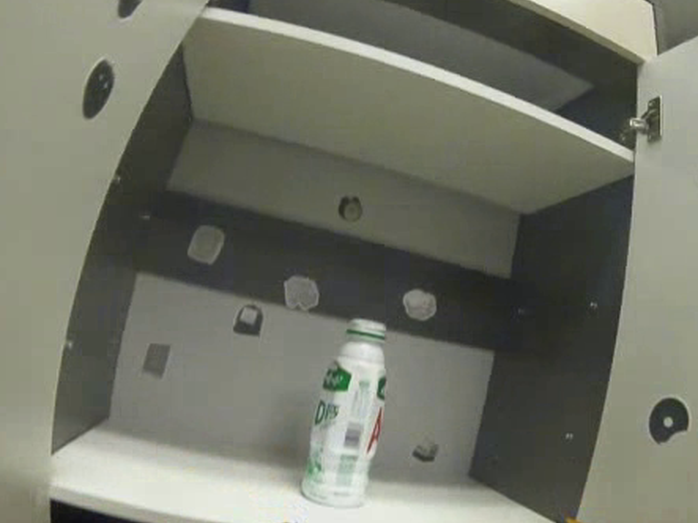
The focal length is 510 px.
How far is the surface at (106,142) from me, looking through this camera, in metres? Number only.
0.307
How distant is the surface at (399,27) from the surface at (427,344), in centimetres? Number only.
47.7
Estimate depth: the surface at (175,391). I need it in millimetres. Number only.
590
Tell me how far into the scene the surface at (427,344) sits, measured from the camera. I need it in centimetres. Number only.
66.5
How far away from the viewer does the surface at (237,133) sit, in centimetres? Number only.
63.8
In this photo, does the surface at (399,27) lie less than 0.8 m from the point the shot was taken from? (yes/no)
yes
